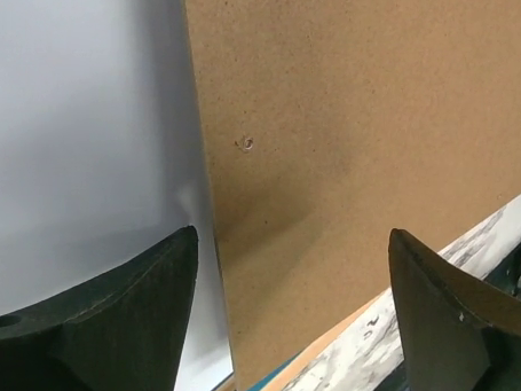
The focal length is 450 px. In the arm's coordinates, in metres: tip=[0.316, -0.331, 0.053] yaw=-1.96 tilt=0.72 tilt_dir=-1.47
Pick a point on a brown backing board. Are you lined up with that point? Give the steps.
Brown backing board: at (402, 59)
Spot straight below the gripper: (271, 220)
Gap right in the image: about 0.061 m
Gap up in the image: about 0.047 m
Image right, in the arm's axes = (cos(yaw), sin(yaw)) = (cos(-1.96), sin(-1.96)) = (-0.379, -0.925)
Image up, in the arm's axes = (-sin(yaw), cos(yaw)) = (0.925, -0.379)
Move = gap right * image right + gap up * image up = 0.061 * (-0.379, -0.925) + 0.047 * (0.925, -0.379) = (0.020, -0.074) m
New position = tip + move = (0.316, -0.331) + (0.020, -0.074) = (0.336, -0.405) m
Distance to move = sqrt(0.020^2 + (-0.074)^2) = 0.077 m
Lined up (within 0.02 m)? 0.077 >= 0.02, so no
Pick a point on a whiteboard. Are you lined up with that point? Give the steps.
Whiteboard: at (73, 165)
Spot straight below the gripper: (271, 220)
Gap right in the image: about -0.052 m
Gap up in the image: about 0.030 m
Image right, in the arm's axes = (cos(yaw), sin(yaw)) = (cos(-1.96), sin(-1.96)) = (-0.379, -0.925)
Image up, in the arm's axes = (-sin(yaw), cos(yaw)) = (0.925, -0.379)
Move = gap right * image right + gap up * image up = -0.052 * (-0.379, -0.925) + 0.030 * (0.925, -0.379) = (0.047, 0.037) m
New position = tip + move = (0.316, -0.331) + (0.047, 0.037) = (0.363, -0.294) m
Distance to move = sqrt(0.047^2 + 0.037^2) = 0.060 m
Lined up (within 0.02 m)? 0.060 >= 0.02, so no
